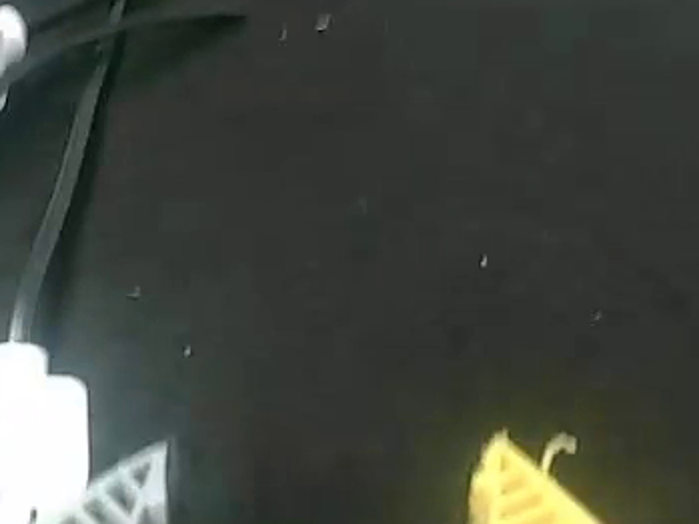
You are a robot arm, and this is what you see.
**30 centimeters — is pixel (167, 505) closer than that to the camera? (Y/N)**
Y

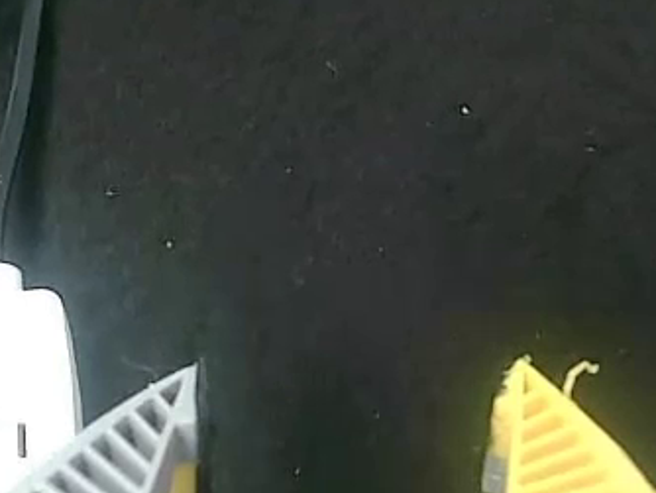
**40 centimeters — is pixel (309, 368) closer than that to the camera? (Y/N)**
Y

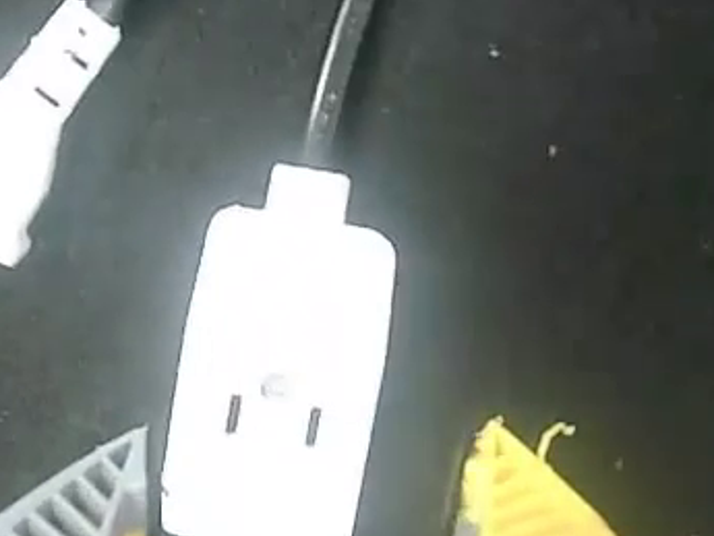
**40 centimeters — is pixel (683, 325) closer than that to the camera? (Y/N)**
Y

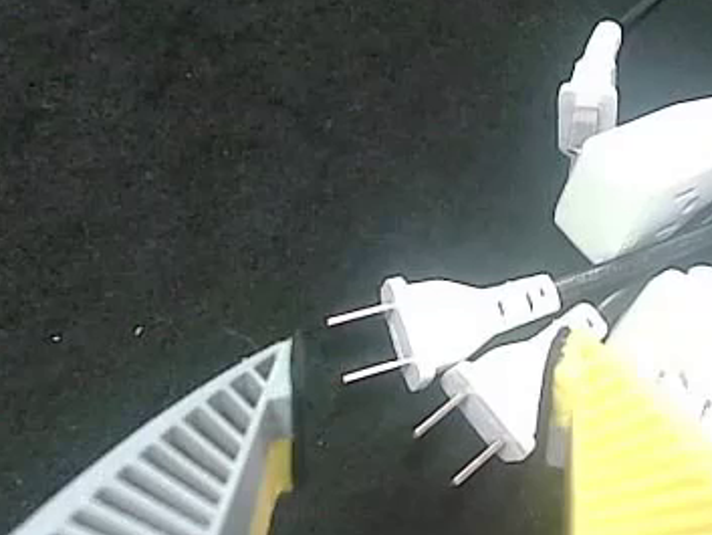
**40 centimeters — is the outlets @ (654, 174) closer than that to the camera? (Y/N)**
Y

